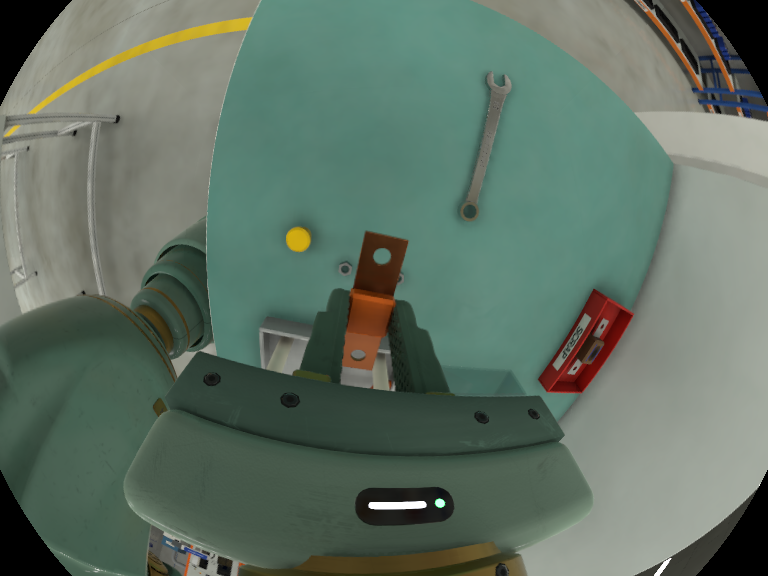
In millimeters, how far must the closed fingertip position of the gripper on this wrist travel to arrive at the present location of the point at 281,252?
149

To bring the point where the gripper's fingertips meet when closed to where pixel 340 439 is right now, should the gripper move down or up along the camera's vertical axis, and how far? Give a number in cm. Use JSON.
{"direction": "down", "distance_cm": 2.0}

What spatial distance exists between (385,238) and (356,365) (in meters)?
0.088

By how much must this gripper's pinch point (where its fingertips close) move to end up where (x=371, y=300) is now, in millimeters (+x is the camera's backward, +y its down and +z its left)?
(12, -6, -2)

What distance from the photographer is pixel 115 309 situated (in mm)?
225

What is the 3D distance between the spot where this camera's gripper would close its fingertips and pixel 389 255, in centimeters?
12.0

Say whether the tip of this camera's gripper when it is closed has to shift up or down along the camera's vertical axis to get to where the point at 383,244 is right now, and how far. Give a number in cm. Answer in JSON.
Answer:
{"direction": "up", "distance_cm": 3.6}

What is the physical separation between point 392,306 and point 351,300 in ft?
0.075

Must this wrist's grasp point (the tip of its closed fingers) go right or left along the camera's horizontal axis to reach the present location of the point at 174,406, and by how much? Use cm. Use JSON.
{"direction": "left", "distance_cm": 3.9}

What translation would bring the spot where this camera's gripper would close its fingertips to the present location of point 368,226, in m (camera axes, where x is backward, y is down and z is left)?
(-0.096, -0.073, 0.006)

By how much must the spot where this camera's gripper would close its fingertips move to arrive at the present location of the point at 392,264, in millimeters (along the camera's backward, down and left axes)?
(12, -25, -14)

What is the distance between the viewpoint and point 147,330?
0.273 metres

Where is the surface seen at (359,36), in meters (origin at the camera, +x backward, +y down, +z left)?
(-0.163, -0.246, 0.024)

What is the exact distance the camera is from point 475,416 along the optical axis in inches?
2.40

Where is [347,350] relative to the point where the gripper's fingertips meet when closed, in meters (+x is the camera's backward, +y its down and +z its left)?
(-0.010, 0.028, 0.015)

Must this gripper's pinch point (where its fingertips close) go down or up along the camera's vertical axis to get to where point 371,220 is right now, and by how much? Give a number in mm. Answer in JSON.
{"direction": "up", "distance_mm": 79}

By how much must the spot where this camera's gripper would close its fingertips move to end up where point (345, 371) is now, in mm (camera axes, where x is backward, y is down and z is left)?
(-164, 95, 41)

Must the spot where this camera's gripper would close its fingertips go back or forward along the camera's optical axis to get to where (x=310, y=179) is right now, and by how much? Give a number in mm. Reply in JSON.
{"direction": "forward", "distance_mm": 72}

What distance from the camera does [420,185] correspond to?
23.4 cm

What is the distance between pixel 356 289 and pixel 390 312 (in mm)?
23
